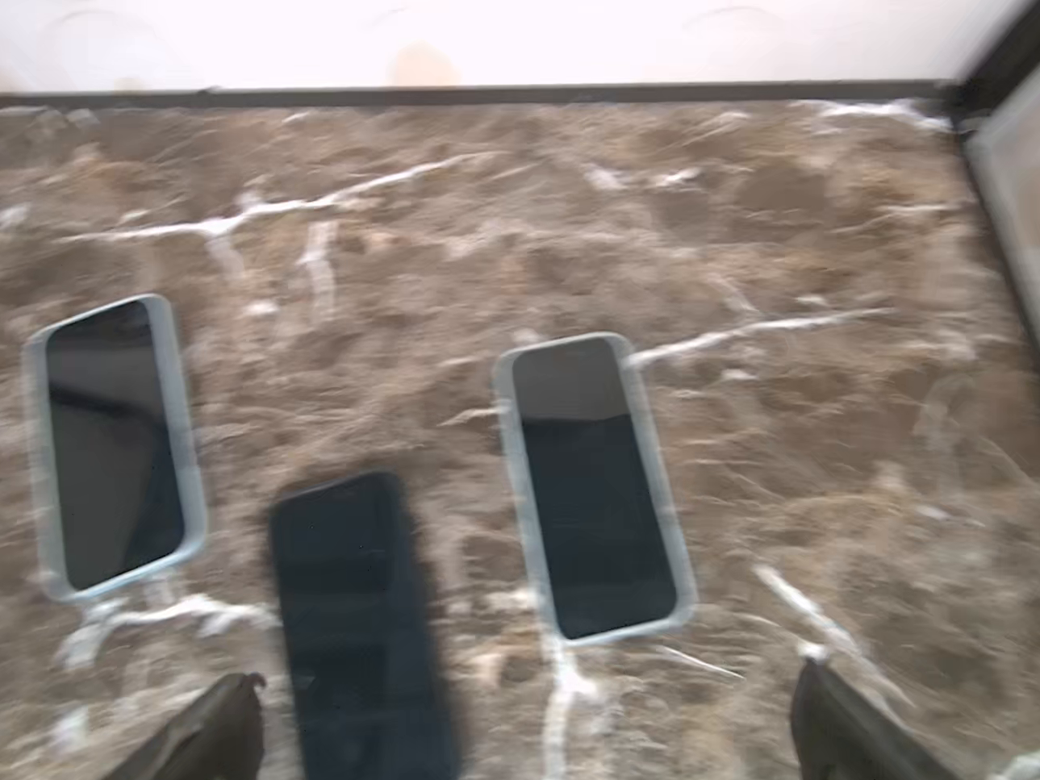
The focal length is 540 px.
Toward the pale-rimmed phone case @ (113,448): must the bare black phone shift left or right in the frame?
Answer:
left
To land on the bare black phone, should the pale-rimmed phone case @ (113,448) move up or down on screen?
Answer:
down
